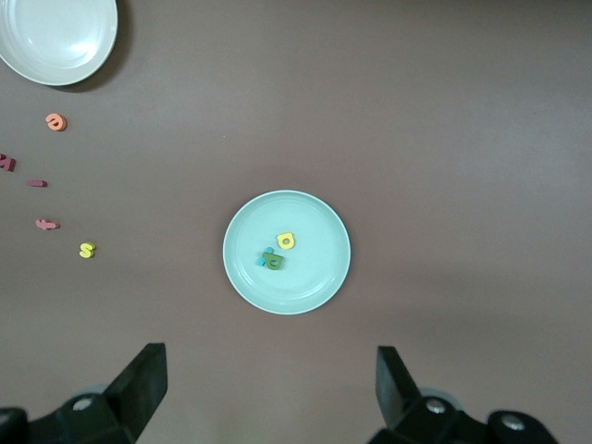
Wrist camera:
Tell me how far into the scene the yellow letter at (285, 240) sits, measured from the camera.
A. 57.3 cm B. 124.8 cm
A.
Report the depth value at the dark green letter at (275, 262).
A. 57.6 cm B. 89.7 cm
A.
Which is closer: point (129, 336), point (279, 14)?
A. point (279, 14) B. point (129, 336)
A.
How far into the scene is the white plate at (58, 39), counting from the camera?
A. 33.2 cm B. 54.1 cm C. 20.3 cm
B.
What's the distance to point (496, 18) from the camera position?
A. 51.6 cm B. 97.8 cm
A.
